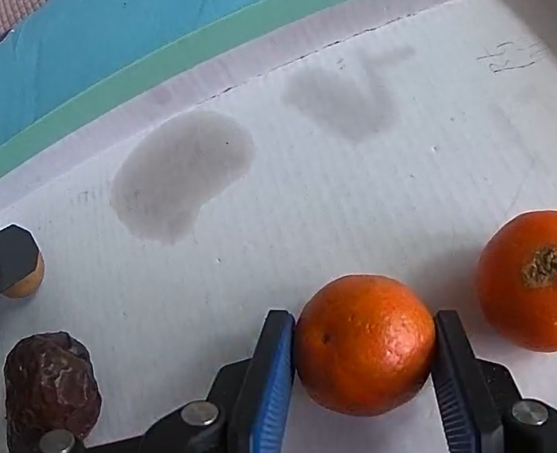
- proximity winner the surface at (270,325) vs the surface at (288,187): The surface at (270,325).
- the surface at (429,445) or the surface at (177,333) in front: The surface at (429,445).
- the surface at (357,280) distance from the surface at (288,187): 0.054 meters.
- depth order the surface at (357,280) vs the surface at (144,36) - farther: The surface at (144,36).
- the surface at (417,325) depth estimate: 0.104 meters.
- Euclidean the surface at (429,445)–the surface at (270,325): 0.055 meters.
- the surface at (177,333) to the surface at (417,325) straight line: 0.083 meters.
